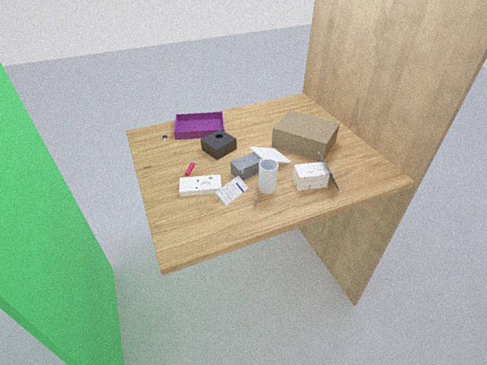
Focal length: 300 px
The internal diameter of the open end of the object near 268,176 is 57 mm.
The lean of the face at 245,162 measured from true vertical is 90°.
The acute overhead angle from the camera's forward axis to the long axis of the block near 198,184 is 83°.
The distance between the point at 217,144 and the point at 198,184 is 199 mm.
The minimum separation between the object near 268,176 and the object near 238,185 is 37 mm.
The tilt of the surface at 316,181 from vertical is 0°.
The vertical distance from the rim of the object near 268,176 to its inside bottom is 102 mm.
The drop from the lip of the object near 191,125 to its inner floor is 35 mm.
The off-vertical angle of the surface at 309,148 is 0°.
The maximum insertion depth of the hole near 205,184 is 9 mm.
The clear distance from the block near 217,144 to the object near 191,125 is 18 mm.
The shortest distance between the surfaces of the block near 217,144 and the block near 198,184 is 110 mm.
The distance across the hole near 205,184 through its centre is 35 mm.
